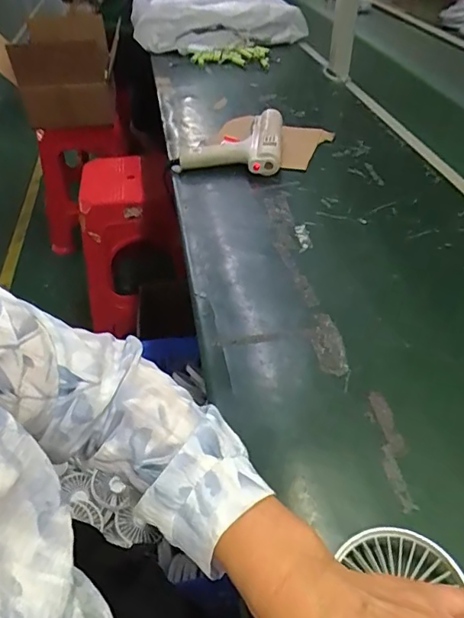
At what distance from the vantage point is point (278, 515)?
309 millimetres

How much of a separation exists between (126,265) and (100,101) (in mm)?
494

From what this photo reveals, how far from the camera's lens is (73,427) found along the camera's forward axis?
0.33 meters

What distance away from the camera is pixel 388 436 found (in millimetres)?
398

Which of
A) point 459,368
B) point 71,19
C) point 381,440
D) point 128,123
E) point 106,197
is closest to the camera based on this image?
point 381,440

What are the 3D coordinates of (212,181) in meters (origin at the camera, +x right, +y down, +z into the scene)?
(-0.029, -0.190, 0.715)

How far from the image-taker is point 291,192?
0.69 metres

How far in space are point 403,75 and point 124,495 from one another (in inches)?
38.73

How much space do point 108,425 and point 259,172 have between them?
483mm

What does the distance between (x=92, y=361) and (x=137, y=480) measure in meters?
0.09

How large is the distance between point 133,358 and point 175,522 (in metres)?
0.12

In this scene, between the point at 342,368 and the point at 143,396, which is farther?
the point at 342,368

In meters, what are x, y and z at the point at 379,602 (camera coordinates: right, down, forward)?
(0.080, 0.160, 0.262)

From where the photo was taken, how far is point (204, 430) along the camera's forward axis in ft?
1.08

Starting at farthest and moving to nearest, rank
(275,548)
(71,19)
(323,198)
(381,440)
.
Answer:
(71,19) → (323,198) → (381,440) → (275,548)

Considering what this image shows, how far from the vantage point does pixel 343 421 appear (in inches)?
16.37

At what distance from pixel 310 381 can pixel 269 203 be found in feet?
1.00

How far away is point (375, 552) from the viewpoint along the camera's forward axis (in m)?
0.34

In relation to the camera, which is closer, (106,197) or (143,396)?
(143,396)

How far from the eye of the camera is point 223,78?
98.6cm

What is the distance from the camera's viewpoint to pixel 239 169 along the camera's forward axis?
0.73m

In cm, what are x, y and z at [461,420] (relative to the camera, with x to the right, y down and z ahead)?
(19.6, 9.5, 41.1)

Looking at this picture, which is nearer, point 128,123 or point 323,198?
point 323,198
